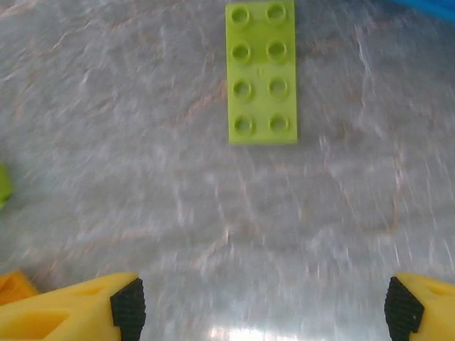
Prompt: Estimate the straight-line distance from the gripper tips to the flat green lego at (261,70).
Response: ~97 mm

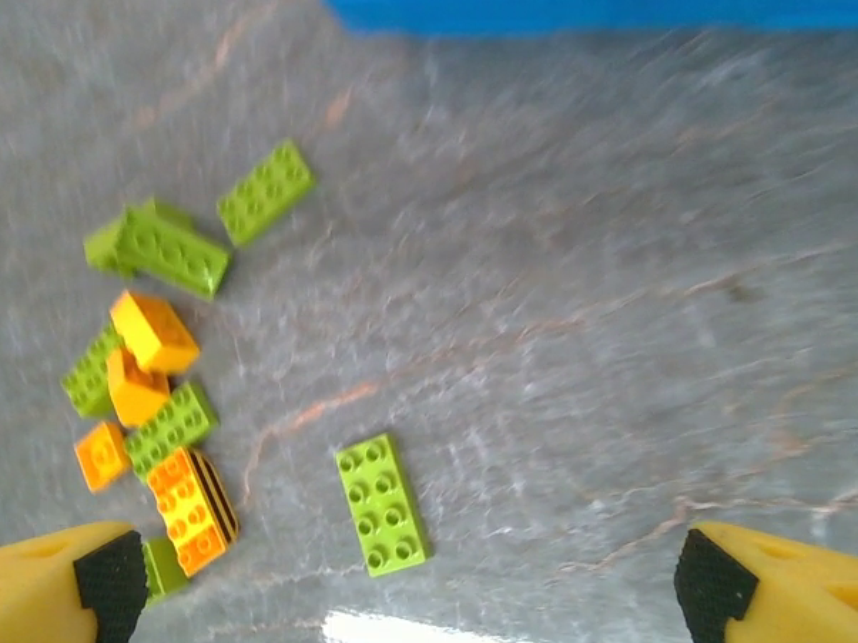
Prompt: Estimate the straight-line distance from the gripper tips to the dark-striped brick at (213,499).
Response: ~255 mm

